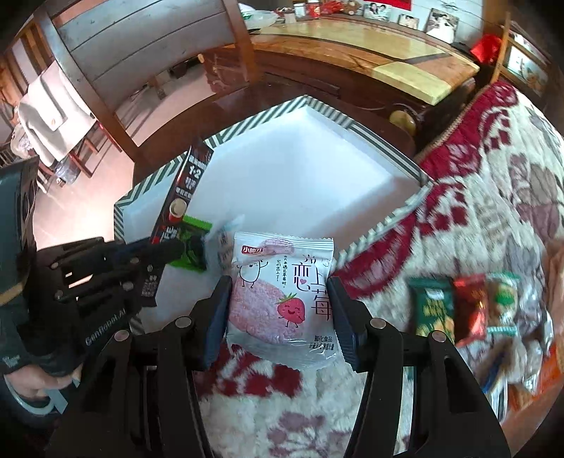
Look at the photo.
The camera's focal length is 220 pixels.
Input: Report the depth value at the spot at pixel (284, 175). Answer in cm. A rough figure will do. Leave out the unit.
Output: 25
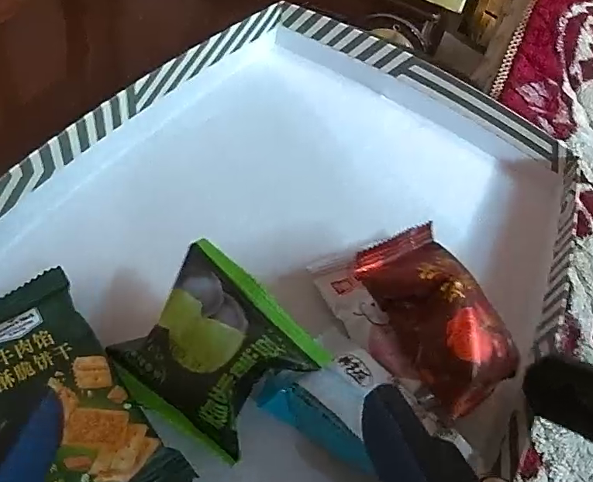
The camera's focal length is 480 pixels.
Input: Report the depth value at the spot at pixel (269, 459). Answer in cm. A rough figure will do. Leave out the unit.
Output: 15
